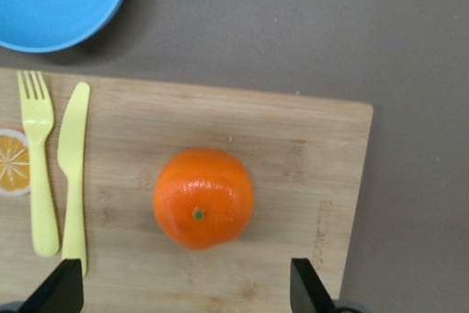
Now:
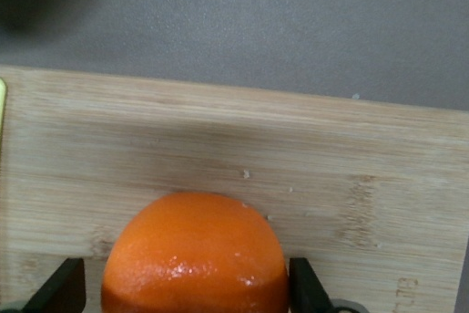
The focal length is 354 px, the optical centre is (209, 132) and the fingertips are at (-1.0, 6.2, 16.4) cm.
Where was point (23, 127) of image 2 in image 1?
[99, 111]
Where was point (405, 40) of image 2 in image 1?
[326, 59]
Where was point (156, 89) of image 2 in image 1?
[177, 89]
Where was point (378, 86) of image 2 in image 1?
[310, 86]
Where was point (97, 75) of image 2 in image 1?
[143, 81]
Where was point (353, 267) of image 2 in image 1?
[293, 194]
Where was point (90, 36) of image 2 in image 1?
[137, 56]
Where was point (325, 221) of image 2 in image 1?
[277, 166]
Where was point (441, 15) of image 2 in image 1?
[347, 44]
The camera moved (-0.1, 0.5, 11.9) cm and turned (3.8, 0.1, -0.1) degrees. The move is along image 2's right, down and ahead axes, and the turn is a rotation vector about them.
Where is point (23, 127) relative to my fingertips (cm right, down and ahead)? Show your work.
Match in image 1: (99, 111)
Lens distortion: small
With the camera's turn undone = (99, 111) rotated by (-3.8, -0.1, 0.1) degrees = (99, 134)
Parallax in x = 99 - 23 = 76 px
Pixels from centre = 99 - 209 = -110 px
Depth = (focal length * move right - pixels from centre * move ahead) / parallax = (354 * (-0.1) - (-110) * 11.9) / 76 = (-35.4 - (-1309)) / 76 = 1273.6 / 76 = 16.8 cm
Right of the camera = (x - centre x) * depth / focal length = (23 - 209) * 16.8 / 354 = -8.8 cm
Down from the camera = (y - centre y) * depth / focal length = (127 - 132) * 16.8 / 354 = -0.2 cm
From the fingertips = (right, down, depth) - fingertips = (-8.8, -0.2, 16.8) - (-1.0, 6.2, 16.4) = (-7.8, -6.4, 0.4) cm
Between the fingers? no
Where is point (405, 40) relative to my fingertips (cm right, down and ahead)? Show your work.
Match in image 1: (326, 59)
Lens distortion: small
With the camera's turn undone = (326, 59) rotated by (-3.8, -0.1, 0.1) degrees = (324, 83)
Parallax in x = 324 - 405 = -81 px
Pixels from centre = 324 - 209 = 115 px
Depth = (focal length * move right - pixels from centre * move ahead) / parallax = (354 * (-0.1) - 115 * 11.9) / (-81) = (-35.4 - 1368.5) / (-81) = -1403.9 / (-81) = 17.3 cm
Right of the camera = (x - centre x) * depth / focal length = (405 - 209) * 17.3 / 354 = 9.6 cm
Down from the camera = (y - centre y) * depth / focal length = (40 - 132) * 17.3 / 354 = -4.5 cm
From the fingertips = (right, down, depth) - fingertips = (9.6, -4.5, 17.3) - (-1.0, 6.2, 16.4) = (10.6, -10.7, 0.9) cm
Between the fingers? no
